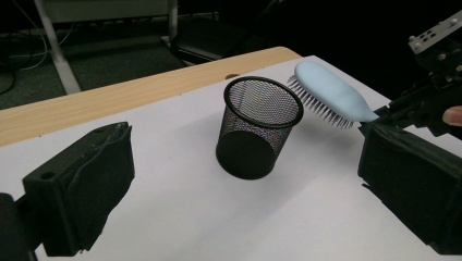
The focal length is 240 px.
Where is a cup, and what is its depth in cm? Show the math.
Pixel: (264, 110)
Edges: (225, 168), (275, 82)
Size in pixels = √((275 − 225)² + (168 − 82)²) = 99 px
Actual size ≈ 12.5 cm
Depth = focal length × actual size / size in pixels = 240 × 12.5 / 99 = 30.3 cm
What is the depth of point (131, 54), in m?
1.611
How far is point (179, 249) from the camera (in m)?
0.229
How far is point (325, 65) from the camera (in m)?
0.577
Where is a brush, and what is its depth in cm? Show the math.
Pixel: (328, 95)
Edges: (294, 72), (363, 121)
Size in pixels = √((363 − 294)² + (121 − 72)²) = 85 px
Actual size ≈ 11.5 cm
Depth = focal length × actual size / size in pixels = 240 × 11.5 / 85 = 32.5 cm
